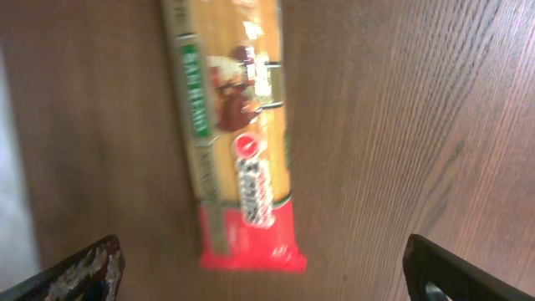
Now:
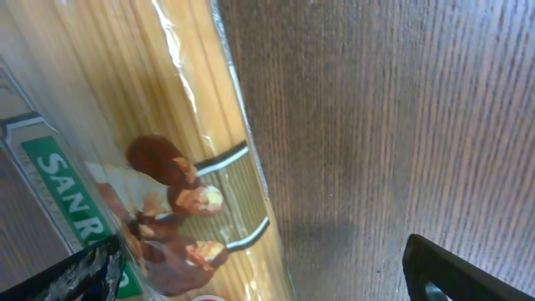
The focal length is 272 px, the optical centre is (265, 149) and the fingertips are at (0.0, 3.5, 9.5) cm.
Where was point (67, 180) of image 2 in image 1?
[194, 66]
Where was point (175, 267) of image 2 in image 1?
[235, 114]
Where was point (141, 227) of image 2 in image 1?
[225, 90]
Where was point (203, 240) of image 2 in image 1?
[252, 100]
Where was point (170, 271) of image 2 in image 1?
[232, 116]
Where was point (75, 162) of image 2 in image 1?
[202, 57]
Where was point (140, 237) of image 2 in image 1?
[222, 97]
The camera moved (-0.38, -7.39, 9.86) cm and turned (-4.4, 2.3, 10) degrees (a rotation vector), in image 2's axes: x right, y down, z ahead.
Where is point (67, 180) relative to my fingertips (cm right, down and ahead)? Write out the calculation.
In image 1: (194, 66)
Lens distortion: small
With the camera's turn undone = (194, 66) rotated by (4.4, -2.3, -10) degrees = (165, 57)
Parallax in y = 57 - 180 = -123 px
Pixels from centre = 57 - 149 = -92 px
Depth = (focal length * move down - pixels from centre * move ahead) / parallax = (272 * (-7.39) - (-92) * 9.86) / (-123) = (-2010.08 - (-907.12)) / (-123) = -1102.96 / (-123) = 9.0 cm
Right of the camera = (x - centre x) * depth / focal length = (67 - 265) * 9.0 / 272 = -6.6 cm
Down from the camera = (y - centre y) * depth / focal length = (180 - 149) * 9.0 / 272 = 1.0 cm
Offset = (right, down, depth) - fingertips = (-6.6, 1.0, 9.0) - (0.0, 3.5, 9.5) = (-6.6, -2.5, -0.5) cm
If I closed now, would that point be between the fingertips? no
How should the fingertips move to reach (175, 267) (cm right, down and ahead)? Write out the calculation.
In image 1: (235, 114)
Lens distortion: small
With the camera's turn undone = (235, 114) rotated by (4.4, -2.3, -10) degrees = (216, 99)
Parallax in y = 99 - 267 = -168 px
Pixels from centre = 99 - 149 = -50 px
Depth = (focal length * move down - pixels from centre * move ahead) / parallax = (272 * (-7.39) - (-50) * 9.86) / (-168) = (-2010.08 - (-493)) / (-168) = -1517.08 / (-168) = 9.0 cm
Right of the camera = (x - centre x) * depth / focal length = (175 - 265) * 9.0 / 272 = -3.0 cm
Down from the camera = (y - centre y) * depth / focal length = (267 - 149) * 9.0 / 272 = 3.9 cm
Offset = (right, down, depth) - fingertips = (-3.0, 3.9, 9.0) - (0.0, 3.5, 9.5) = (-3.0, 0.4, -0.5) cm
If I closed now, would that point be between the fingertips? maybe
